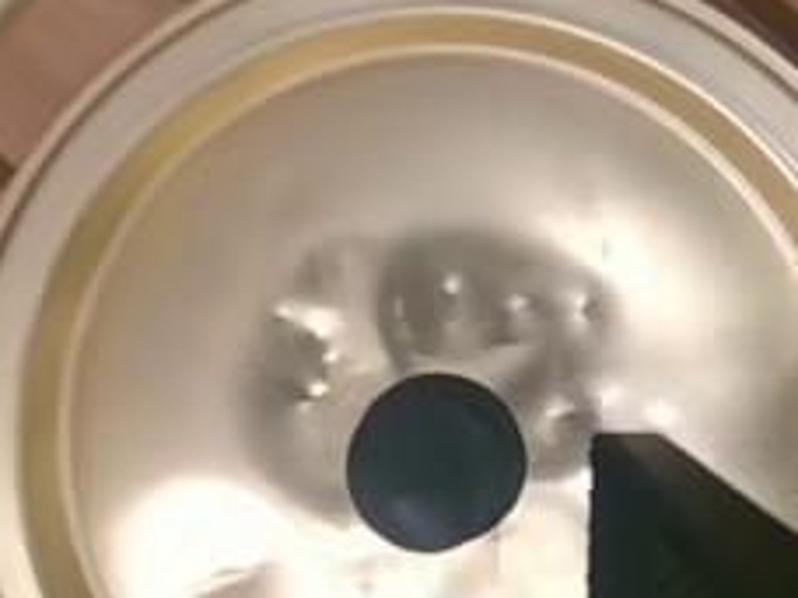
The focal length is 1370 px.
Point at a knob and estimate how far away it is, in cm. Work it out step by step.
Pixel: (435, 456)
Endpoints: (348, 461), (526, 461)
Apparent size = 526 - 348 = 178 px
Real size: about 2.4 cm
Depth = focal length * real size / apparent size = 1370 * 2.4 / 178 = 18.5 cm
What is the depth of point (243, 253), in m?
0.197
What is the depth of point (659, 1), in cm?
19.3
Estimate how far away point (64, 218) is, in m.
0.202
